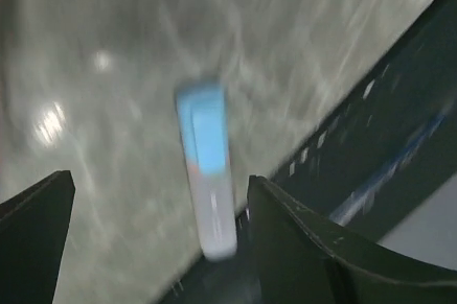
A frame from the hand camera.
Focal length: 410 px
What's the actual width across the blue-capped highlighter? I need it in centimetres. 2.2
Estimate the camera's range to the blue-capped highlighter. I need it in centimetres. 19.9
